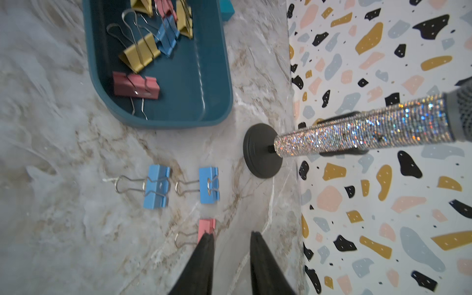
- How far is the pink clip from the closed-fingertip point along each camera axis (x right, y down, z forward)? Report x, y, z in centimetres, measured from the fingertips.
= [-3.8, 6.0, 14.9]
